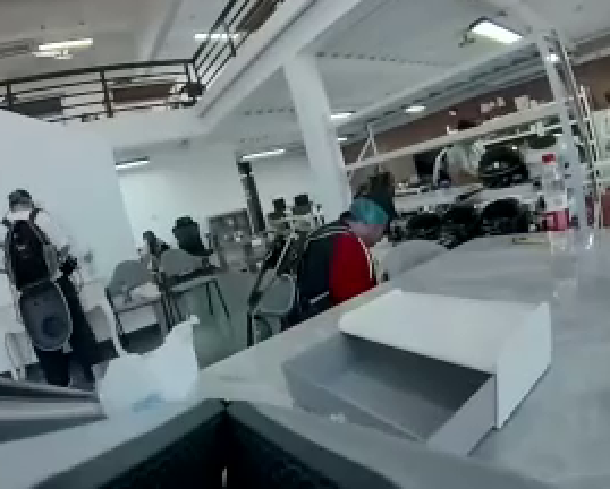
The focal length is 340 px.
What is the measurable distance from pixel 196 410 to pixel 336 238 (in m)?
1.36

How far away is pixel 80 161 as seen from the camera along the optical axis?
112.07 inches

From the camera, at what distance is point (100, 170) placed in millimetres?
2986

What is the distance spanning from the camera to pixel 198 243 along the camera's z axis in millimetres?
5596

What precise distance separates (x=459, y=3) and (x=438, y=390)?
4090 mm

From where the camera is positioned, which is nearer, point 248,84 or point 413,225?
point 413,225

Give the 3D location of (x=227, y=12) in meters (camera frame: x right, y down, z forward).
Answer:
(-0.943, -3.203, 4.049)

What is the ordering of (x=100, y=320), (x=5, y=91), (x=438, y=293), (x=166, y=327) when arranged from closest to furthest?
(x=438, y=293)
(x=100, y=320)
(x=166, y=327)
(x=5, y=91)

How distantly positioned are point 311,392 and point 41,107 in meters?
5.68

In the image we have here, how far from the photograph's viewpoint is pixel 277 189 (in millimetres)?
5867

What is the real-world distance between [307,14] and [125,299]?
3.13 metres

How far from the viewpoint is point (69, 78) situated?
416.7cm

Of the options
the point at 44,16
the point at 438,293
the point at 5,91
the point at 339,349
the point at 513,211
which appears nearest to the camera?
the point at 339,349

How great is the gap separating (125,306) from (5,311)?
1.07 m

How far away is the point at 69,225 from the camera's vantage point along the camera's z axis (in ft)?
8.95

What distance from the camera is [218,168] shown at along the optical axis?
228.40 inches

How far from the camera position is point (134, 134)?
4577 millimetres

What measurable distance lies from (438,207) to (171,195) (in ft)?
14.00

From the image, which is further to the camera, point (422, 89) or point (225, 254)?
point (225, 254)

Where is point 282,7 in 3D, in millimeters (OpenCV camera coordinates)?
(-137, -2286, 2912)

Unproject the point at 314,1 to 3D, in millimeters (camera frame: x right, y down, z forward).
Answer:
(160, -2155, 2681)

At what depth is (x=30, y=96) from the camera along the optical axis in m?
3.89

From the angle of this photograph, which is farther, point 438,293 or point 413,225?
point 413,225
